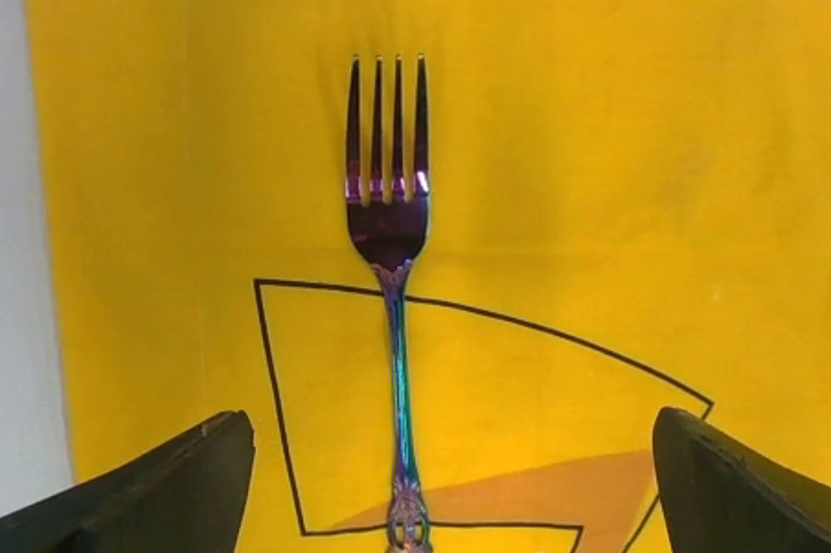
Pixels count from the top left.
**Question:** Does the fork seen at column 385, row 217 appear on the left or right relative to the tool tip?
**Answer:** left

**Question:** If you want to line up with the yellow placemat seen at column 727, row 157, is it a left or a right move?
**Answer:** right

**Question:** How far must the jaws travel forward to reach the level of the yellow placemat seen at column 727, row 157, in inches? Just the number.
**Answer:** 5.0

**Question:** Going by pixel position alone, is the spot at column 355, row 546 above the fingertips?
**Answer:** no

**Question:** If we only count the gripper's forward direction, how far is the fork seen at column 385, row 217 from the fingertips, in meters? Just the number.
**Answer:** 0.095

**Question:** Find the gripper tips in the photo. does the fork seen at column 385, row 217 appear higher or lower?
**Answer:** higher

